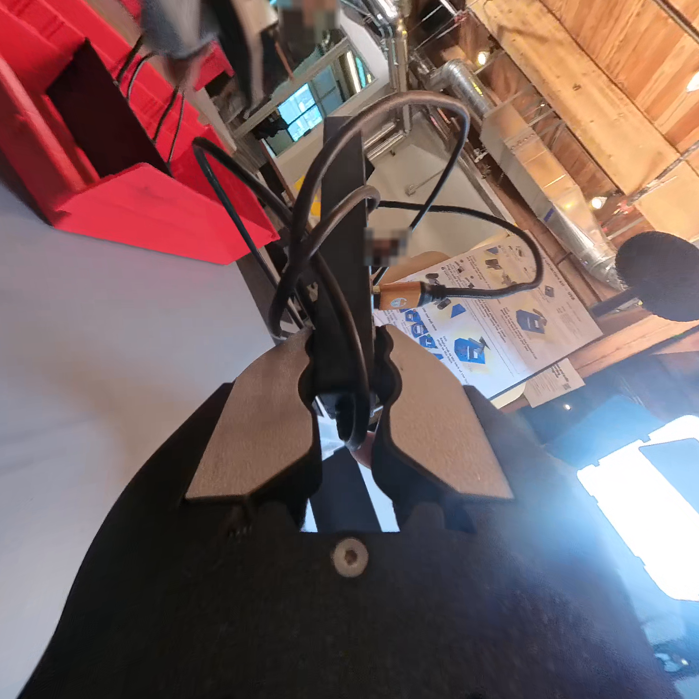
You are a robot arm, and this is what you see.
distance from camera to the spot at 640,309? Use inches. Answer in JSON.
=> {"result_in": 118.2}
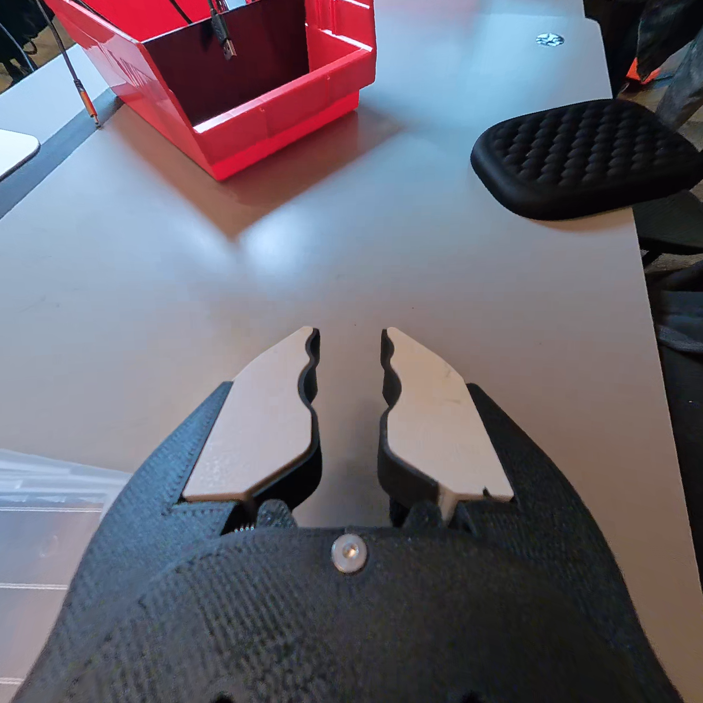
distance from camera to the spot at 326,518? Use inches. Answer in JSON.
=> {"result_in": 6.3}
